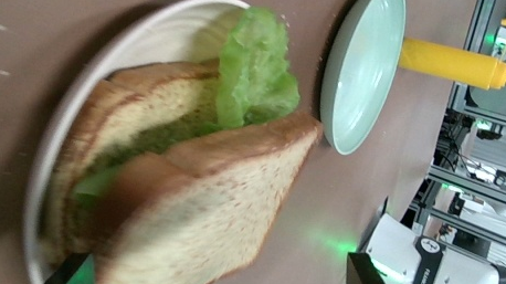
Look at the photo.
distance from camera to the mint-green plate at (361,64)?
51.4 cm

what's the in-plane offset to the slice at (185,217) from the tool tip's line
Left 1.9 cm and up 0.7 cm

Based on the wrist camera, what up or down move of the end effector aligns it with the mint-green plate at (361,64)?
Up 7.3 cm

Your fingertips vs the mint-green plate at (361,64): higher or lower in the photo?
Lower

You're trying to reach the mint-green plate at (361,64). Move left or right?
Right

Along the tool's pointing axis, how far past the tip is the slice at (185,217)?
2.9 cm

